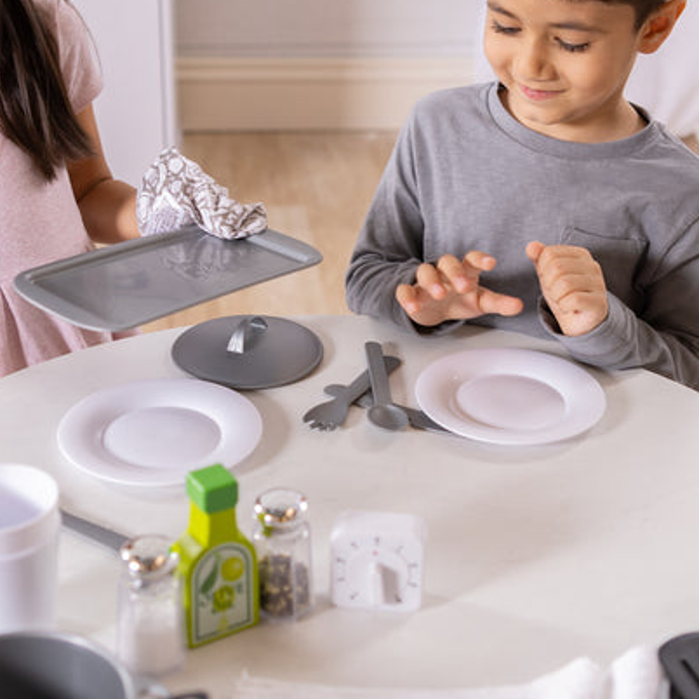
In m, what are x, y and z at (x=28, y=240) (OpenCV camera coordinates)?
(-0.37, -0.13, 1.40)

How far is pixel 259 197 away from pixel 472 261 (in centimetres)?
205

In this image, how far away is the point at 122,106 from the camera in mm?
2866

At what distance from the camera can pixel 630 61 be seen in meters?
1.23

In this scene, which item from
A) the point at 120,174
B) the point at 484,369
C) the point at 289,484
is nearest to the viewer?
the point at 289,484

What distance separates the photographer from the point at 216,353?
3.72 feet

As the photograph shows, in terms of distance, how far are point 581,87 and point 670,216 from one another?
17cm

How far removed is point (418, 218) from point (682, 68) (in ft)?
7.54

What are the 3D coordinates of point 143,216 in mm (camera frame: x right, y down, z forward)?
(-213, -137, 1251)

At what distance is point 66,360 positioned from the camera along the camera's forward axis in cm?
113

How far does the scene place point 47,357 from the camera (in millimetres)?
1428

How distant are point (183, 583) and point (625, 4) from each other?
0.73 metres

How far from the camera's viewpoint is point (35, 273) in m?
1.11

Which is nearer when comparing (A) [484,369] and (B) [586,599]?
(B) [586,599]

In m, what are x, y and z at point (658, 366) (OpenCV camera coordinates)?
(0.30, 0.02, 1.20)

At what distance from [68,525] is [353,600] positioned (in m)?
0.22

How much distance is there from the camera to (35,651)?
0.68 metres

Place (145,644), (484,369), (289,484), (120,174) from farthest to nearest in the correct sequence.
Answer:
(120,174) > (484,369) > (289,484) > (145,644)

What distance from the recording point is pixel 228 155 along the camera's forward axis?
337 centimetres

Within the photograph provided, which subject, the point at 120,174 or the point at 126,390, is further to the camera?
the point at 120,174

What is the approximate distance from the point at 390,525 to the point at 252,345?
1.18 ft

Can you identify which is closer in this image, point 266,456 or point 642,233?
point 266,456

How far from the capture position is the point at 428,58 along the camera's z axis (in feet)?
11.5
